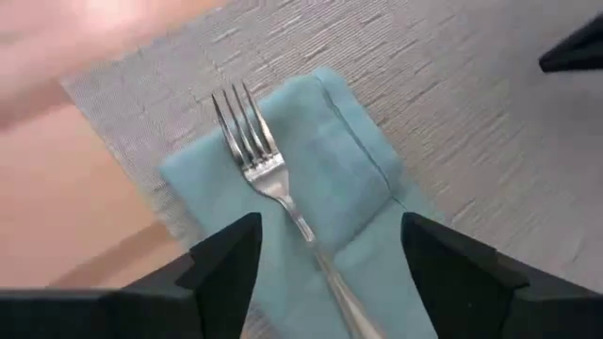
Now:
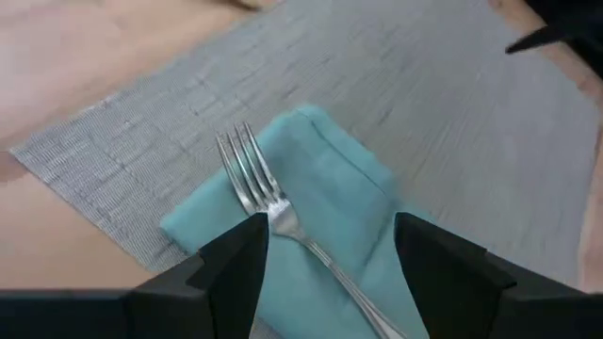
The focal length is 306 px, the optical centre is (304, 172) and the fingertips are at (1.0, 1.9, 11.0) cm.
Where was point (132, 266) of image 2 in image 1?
[135, 194]
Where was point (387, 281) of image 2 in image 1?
[368, 262]
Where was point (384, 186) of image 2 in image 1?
[385, 169]
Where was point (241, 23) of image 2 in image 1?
out of view
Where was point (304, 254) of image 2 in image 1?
[283, 218]
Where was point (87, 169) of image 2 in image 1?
[115, 108]
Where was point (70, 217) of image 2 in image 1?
[95, 146]
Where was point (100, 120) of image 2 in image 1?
[132, 65]
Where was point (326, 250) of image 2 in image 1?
[311, 221]
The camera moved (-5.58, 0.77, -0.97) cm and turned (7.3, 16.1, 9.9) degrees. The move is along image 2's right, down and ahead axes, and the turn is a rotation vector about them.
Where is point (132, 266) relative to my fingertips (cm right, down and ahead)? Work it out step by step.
In image 1: (135, 194)
Lens distortion: small
With the camera's turn undone = (135, 194) rotated by (-7.3, -16.1, -9.9) degrees = (4, 290)
Shift in x = 4 - 132 = -128 px
Pixels from centre = 4 - 304 = -300 px
Depth = (focal length * move right - pixels from centre * move ahead) / shift = (306 * (-5.58) - (-300) * (-0.97)) / (-128) = (-1707.48 - 291) / (-128) = -1998.48 / (-128) = 15.6 cm
Right of the camera = (x - centre x) * depth / focal length = (132 - 304) * 15.6 / 306 = -8.8 cm
Down from the camera = (y - centre y) * depth / focal length = (266 - 172) * 15.6 / 306 = 4.8 cm
Offset = (right, down, depth) - fingertips = (-8.8, 4.8, 15.6) - (1.0, 1.9, 11.0) = (-9.8, 2.9, 4.6) cm
Between the fingers? no
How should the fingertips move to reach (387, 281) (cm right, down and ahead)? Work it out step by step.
In image 1: (368, 262)
Lens distortion: small
With the camera's turn undone = (368, 262) rotated by (-7.3, -16.1, -9.9) degrees = (300, 298)
Shift in x = 300 - 387 = -87 px
Pixels from centre = 300 - 304 = -4 px
Depth = (focal length * move right - pixels from centre * move ahead) / shift = (306 * (-5.58) - (-4) * (-0.97)) / (-87) = (-1707.48 - 3.88) / (-87) = -1711.36 / (-87) = 19.7 cm
Right of the camera = (x - centre x) * depth / focal length = (387 - 304) * 19.7 / 306 = 5.3 cm
Down from the camera = (y - centre y) * depth / focal length = (281 - 172) * 19.7 / 306 = 7.0 cm
Offset = (right, down, depth) - fingertips = (5.3, 7.0, 19.7) - (1.0, 1.9, 11.0) = (4.3, 5.1, 8.7) cm
Between the fingers? no
